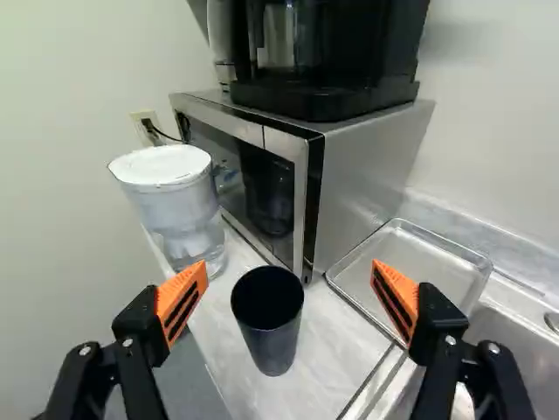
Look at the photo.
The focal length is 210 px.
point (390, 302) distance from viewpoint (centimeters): 15
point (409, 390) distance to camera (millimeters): 317
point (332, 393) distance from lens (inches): 12
